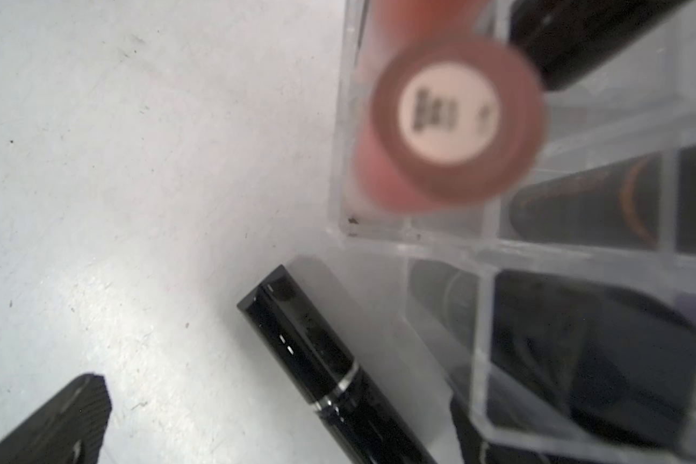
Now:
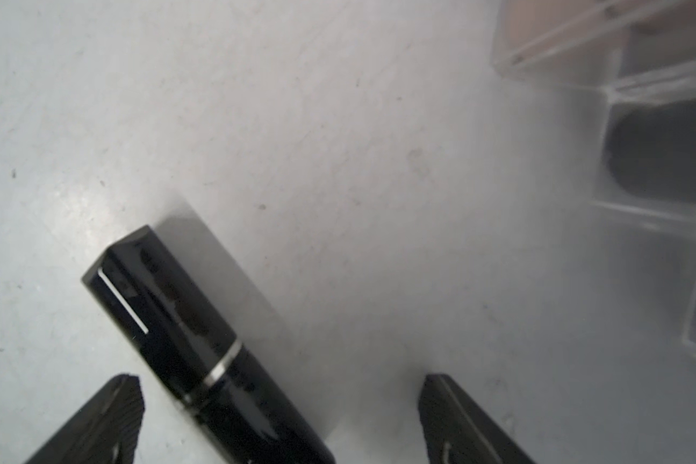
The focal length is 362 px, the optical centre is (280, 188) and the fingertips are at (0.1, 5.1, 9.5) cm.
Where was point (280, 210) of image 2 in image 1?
[197, 327]
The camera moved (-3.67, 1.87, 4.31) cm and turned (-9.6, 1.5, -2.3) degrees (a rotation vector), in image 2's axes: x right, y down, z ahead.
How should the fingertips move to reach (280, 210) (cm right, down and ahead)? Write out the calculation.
In image 1: (197, 327)
Lens distortion: small
With the camera's turn undone = (197, 327) rotated by (9.6, -1.5, 2.3) degrees = (187, 258)
Shift in x = 187 - 280 = -93 px
Pixels from centre = 187 - 280 = -93 px
Depth = (focal length × move right - pixels from centre × move ahead) / shift = (362 × (-3.67) - (-93) × 4.31) / (-93) = (-1328.54 - (-400.83)) / (-93) = -927.71 / (-93) = 10.0 cm
Right of the camera = (x - centre x) × depth / focal length = (280 - 280) × 10.0 / 362 = 0.0 cm
Down from the camera = (y - centre y) × depth / focal length = (210 - 188) × 10.0 / 362 = 0.6 cm
Offset = (right, down, depth) - fingertips = (0.0, 0.6, 10.0) - (0.1, 5.1, 9.5) = (-0.1, -4.5, 0.5) cm
Would closing now pinch that exact spot? no
